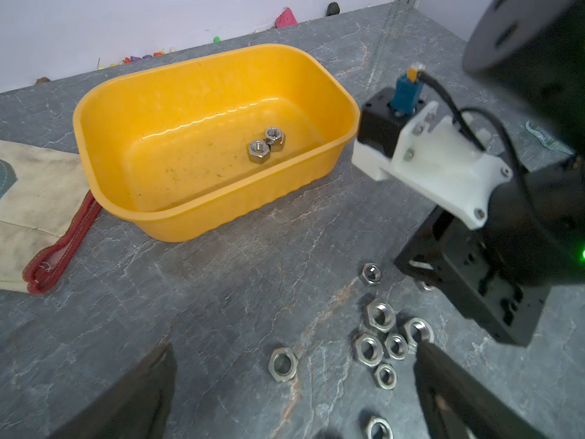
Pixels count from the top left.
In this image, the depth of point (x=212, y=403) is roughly 0.18 metres.
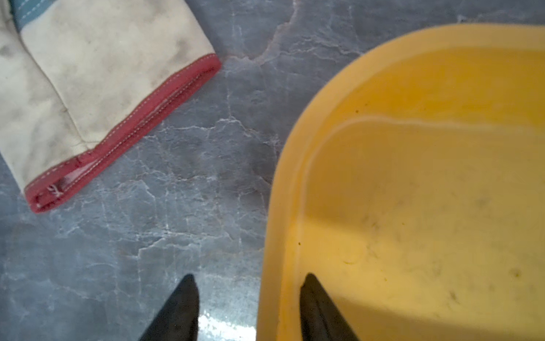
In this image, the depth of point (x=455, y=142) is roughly 0.12 metres.
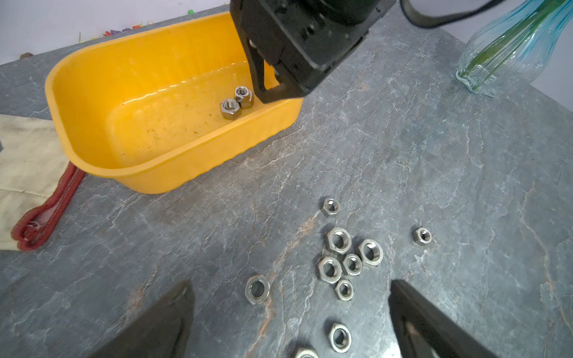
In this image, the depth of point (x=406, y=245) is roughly 0.22 metres.
